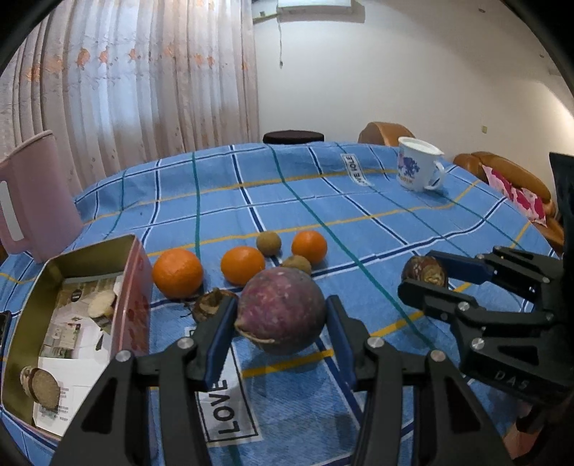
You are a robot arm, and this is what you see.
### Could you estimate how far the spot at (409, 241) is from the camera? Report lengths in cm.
24.1 centimetres

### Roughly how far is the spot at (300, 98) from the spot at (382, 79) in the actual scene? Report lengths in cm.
98.7 centimetres

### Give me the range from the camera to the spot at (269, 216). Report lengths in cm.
29.3 centimetres

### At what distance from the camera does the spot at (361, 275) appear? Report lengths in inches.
8.0 inches

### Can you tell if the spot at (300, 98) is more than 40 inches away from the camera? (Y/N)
Y

